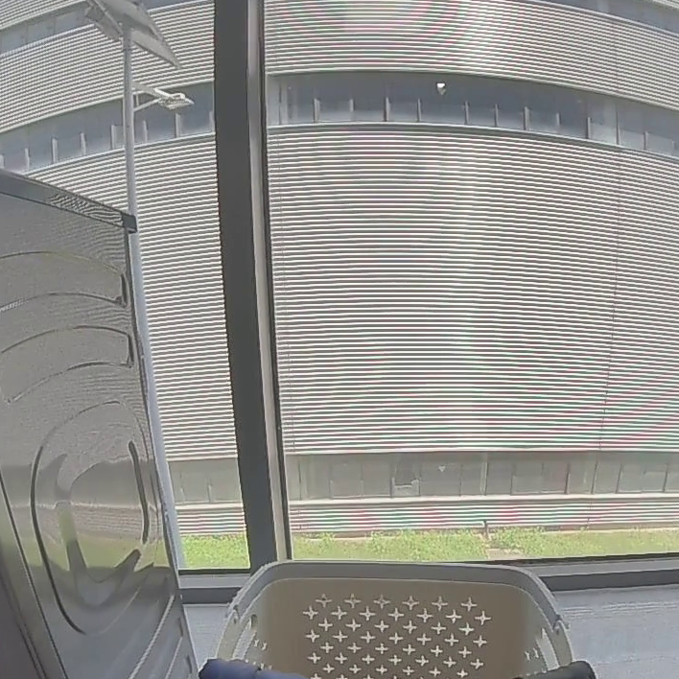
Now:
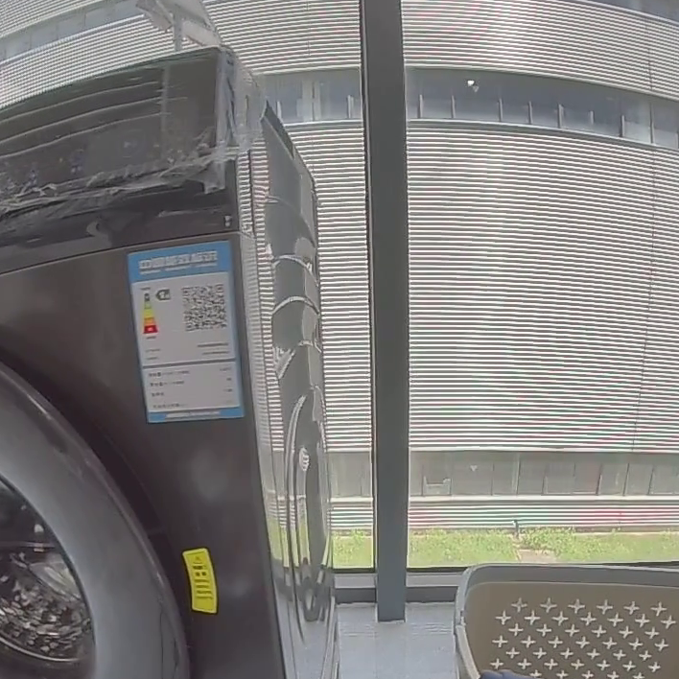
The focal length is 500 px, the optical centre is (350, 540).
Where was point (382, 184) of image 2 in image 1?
[228, 201]
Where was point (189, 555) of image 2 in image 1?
out of view
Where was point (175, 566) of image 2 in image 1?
out of view
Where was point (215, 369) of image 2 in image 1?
out of view
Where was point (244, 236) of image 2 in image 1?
out of view
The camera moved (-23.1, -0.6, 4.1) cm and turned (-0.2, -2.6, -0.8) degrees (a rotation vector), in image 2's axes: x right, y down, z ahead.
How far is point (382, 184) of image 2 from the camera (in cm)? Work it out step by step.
In image 1: (228, 201)
Lens distortion: too large to triangulate
Depth by eye ≈ 74.9 cm
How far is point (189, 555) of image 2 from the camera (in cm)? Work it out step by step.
In image 1: out of view, so can't triangulate
Depth by eye ≈ 35.2 cm
